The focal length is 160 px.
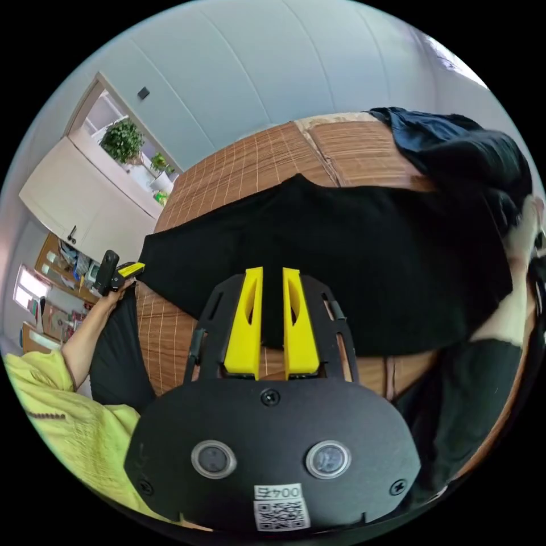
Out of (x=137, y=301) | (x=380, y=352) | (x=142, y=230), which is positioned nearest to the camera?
(x=380, y=352)

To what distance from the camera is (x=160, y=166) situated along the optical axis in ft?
7.695

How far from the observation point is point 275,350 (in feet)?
0.972

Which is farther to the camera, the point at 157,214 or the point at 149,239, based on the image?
the point at 157,214

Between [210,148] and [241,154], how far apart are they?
105.7 centimetres

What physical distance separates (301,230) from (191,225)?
444 mm

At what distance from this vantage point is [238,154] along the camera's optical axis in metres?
0.712

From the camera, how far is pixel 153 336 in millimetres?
435

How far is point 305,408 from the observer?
0.139ft

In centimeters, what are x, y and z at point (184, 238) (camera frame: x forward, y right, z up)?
(53.2, -34.2, 14.9)

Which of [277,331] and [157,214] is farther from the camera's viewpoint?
[157,214]

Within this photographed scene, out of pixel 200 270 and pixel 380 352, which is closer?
pixel 380 352

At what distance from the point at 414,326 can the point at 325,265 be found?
20.3 cm

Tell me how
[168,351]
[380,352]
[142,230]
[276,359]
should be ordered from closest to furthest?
[380,352] < [276,359] < [168,351] < [142,230]

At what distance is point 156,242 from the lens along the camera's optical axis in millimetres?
621

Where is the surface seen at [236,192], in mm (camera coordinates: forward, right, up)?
(554, -148, 331)

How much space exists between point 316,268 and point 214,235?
1.113 feet

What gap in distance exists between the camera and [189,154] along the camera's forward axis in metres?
1.298

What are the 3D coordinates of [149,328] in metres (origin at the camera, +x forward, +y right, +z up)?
(0.455, -0.457, -0.183)

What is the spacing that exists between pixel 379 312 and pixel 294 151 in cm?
68.6

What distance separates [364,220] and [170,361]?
0.630m

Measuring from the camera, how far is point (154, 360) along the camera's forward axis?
1.308 feet

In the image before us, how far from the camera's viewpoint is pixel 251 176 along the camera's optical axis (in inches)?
22.58
